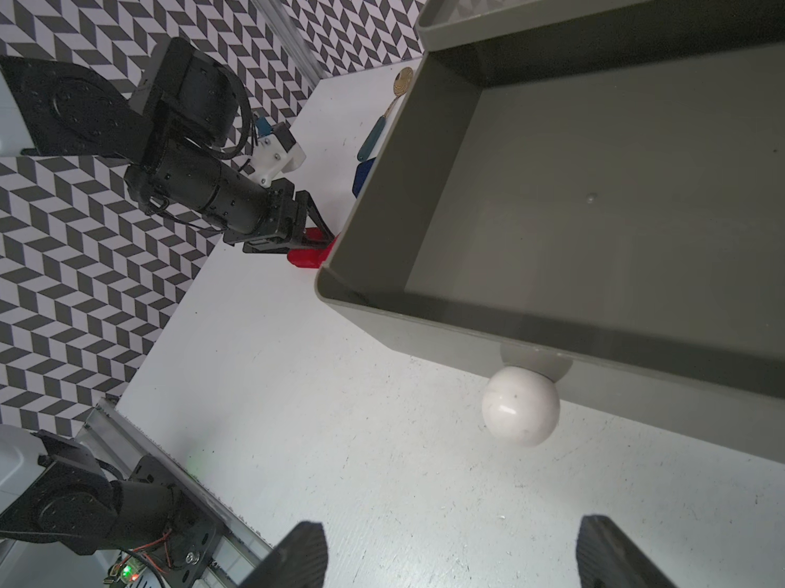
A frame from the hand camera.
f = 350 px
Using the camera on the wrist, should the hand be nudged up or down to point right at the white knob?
In the camera picture, the jaws need to travel toward the white knob by going up.
